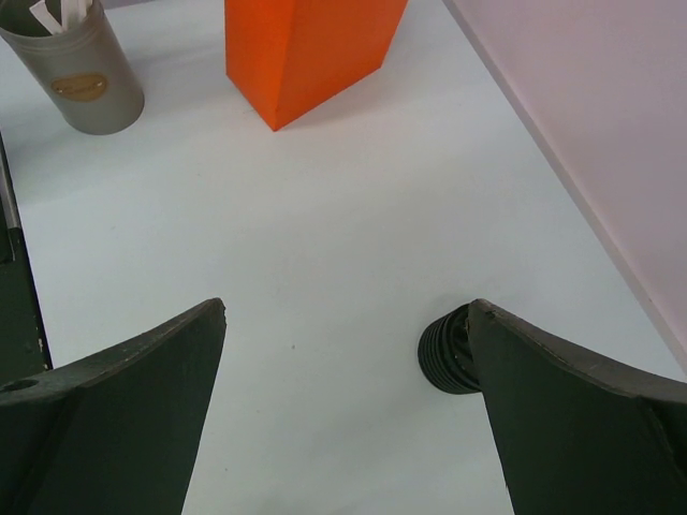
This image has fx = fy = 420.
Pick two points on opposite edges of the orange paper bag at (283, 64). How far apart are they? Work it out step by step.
True size ≈ 21.5 cm
Endpoints: (228, 64), (380, 64)
Apparent size = 380 − 228 = 152 px
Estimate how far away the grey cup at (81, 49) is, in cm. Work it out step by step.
True size ≈ 10.0 cm
Endpoints: (39, 82), (110, 28)
Apparent size = √((110 − 39)² + (82 − 28)²) = 89 px
Depth = focal length × true size ÷ apparent size = 420 × 10.0 ÷ 89 = 47.2 cm
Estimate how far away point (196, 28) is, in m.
0.63
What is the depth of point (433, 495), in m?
0.45
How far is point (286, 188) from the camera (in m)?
0.56
